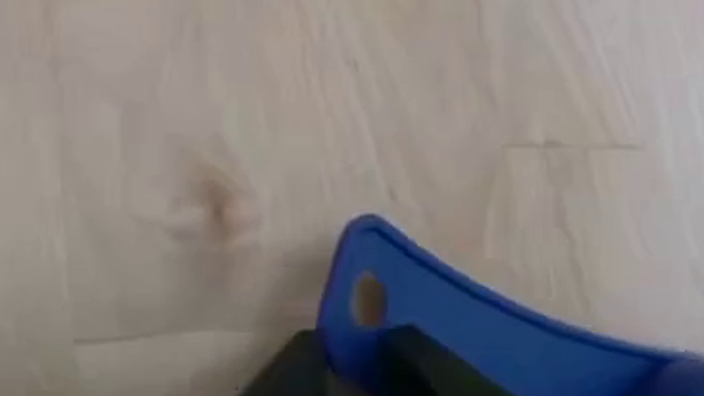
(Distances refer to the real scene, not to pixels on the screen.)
Point (601,29) from point (695,312), distance? Answer: About 7.0 cm apart.
Tell me the distance from the camera to point (601,29). Answer: 16.0 cm, roughly.
Checking: how far is point (454,304) from my camera right now? Answer: Around 11.1 cm.
Please estimate how far point (454,304) lies from point (324,35). Answer: Looks like 5.6 cm.
From the camera's point of view, which is nearer: point (162,129) or point (568,172)? Answer: It's point (162,129).
